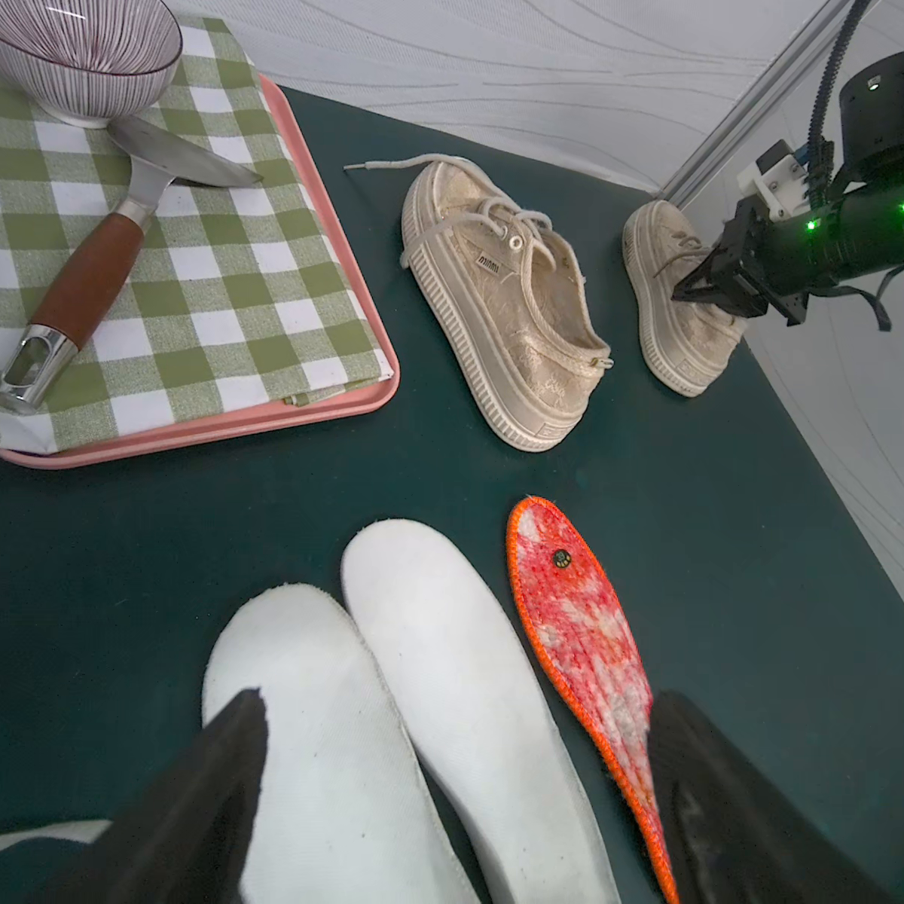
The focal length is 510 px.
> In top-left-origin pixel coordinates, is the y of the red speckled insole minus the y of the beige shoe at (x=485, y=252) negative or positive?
Positive
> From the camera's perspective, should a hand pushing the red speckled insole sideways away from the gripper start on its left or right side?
Left
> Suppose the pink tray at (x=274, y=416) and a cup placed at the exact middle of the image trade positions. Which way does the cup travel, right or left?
Left
